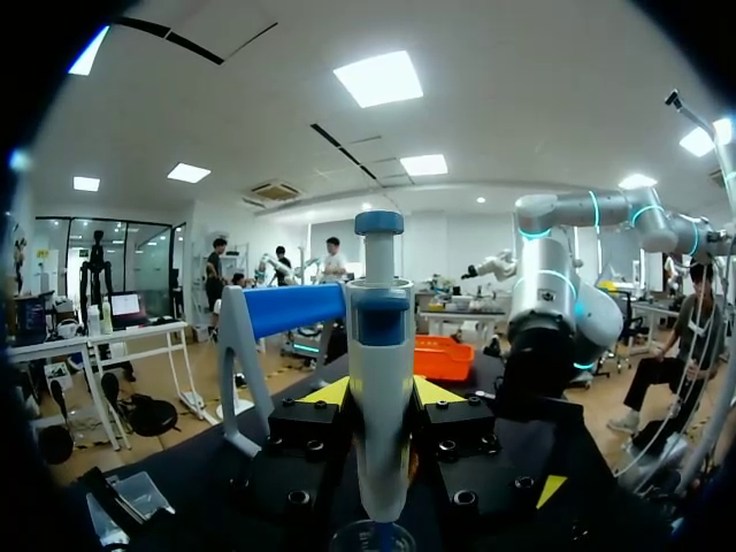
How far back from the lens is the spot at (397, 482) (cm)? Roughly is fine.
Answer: 8 centimetres.
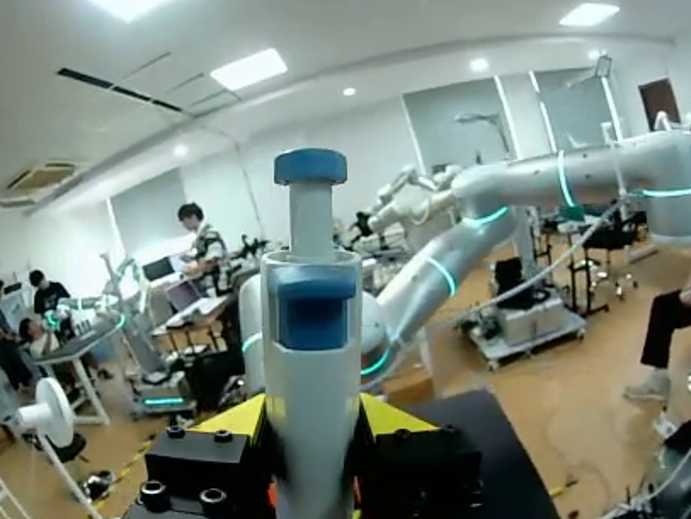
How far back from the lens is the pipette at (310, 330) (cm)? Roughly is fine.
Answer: 8 centimetres.
